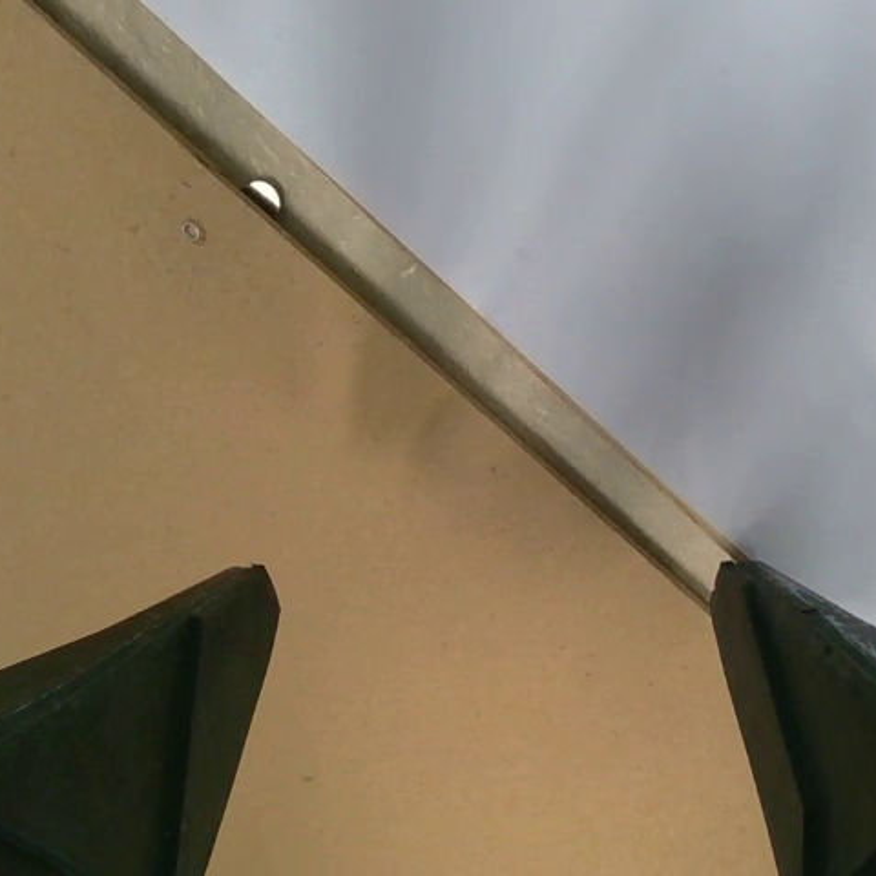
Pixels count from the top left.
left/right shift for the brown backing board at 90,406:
10 cm to the left
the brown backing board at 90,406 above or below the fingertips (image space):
above
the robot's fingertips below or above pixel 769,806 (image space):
above
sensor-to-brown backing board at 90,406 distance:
19 cm
